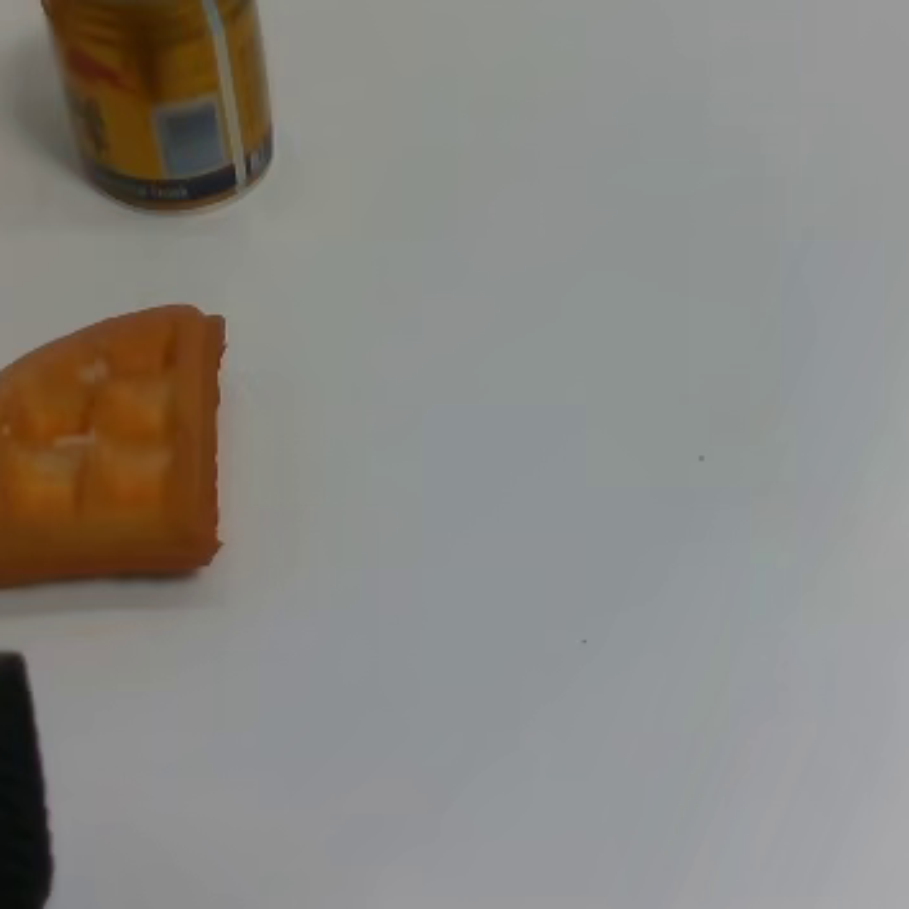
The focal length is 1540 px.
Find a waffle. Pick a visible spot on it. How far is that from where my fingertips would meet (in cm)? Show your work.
Where the fingertips would meet: pixel (639, 769), depth ~ 12.0 cm
Waffle: pixel (88, 462), depth ~ 42.2 cm
Ahead = object depth - fingertip depth = 42.2 - 12.0 = 30.2 cm
Right of the fingertips ~ -13.8 cm
Down from the fingertips ~ -0.6 cm
Total distance = sqrt(ahead**2 + right**2 + down**2) = sqrt(30.2**2 + (-13.8)**2 + (-0.6)**2) = 33.2 cm
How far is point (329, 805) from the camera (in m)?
0.398
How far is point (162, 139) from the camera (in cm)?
49.6
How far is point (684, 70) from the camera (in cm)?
59.0
